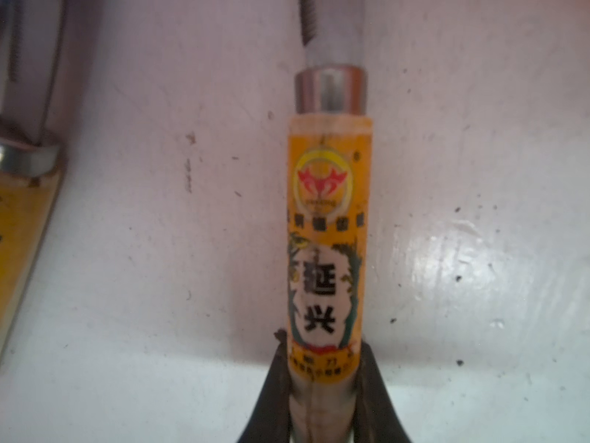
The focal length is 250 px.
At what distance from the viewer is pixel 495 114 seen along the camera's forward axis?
0.060 metres

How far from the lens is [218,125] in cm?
7.5

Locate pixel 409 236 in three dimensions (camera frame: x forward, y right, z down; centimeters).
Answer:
(7.5, 3.6, 0.4)

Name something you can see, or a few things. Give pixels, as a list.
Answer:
- small sickle [325,237]

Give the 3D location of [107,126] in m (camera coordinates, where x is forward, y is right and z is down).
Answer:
(0.081, -0.058, -0.028)

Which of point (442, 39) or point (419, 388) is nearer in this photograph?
point (442, 39)

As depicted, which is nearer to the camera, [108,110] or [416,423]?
[108,110]

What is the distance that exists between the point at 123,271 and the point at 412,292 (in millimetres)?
105

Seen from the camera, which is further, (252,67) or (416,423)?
(416,423)

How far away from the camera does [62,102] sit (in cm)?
8.1

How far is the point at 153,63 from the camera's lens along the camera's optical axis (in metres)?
0.073

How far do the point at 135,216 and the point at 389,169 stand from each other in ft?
0.281

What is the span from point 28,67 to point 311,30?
84mm

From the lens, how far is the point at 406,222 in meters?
0.074

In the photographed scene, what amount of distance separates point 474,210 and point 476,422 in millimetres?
84

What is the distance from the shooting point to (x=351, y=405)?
0.075 meters

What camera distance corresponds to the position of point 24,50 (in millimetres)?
78

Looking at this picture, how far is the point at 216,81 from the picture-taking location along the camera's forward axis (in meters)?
0.071
